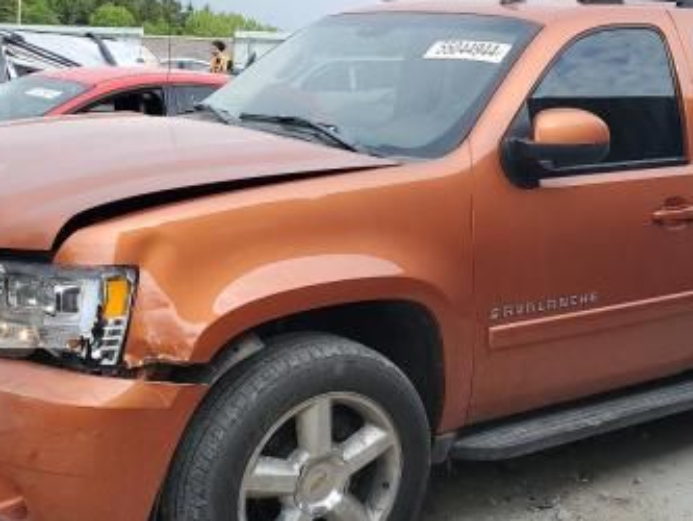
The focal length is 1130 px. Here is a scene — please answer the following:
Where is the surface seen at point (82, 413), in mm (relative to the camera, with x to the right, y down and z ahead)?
(-645, 375, 2795)

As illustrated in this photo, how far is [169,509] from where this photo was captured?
307cm

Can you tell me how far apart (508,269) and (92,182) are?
1336 millimetres

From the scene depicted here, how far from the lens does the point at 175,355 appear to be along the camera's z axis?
287cm

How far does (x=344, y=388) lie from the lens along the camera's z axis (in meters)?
3.20

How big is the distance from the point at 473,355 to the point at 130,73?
4233mm

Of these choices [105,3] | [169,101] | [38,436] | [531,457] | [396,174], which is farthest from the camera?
[105,3]

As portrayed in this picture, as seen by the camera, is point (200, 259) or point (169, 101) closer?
point (200, 259)

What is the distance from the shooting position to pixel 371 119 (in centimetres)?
381

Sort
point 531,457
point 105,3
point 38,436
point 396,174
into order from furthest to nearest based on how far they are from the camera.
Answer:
point 105,3 > point 531,457 > point 396,174 > point 38,436

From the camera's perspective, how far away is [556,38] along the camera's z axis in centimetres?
388

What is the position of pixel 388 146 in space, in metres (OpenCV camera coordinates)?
(0.13, -0.36, 3.62)

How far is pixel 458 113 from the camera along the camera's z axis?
368cm

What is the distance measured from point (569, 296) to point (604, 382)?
450 millimetres

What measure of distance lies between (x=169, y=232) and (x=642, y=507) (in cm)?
226

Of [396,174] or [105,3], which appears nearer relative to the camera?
[396,174]

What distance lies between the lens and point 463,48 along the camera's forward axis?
3940 millimetres

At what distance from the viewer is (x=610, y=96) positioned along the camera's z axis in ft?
13.2

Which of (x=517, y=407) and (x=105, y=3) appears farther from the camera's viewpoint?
(x=105, y=3)

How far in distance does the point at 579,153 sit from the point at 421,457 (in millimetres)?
1088

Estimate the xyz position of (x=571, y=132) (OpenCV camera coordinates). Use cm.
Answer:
(70, -40, 349)

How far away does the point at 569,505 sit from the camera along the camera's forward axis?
418 centimetres

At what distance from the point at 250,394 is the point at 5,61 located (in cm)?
741
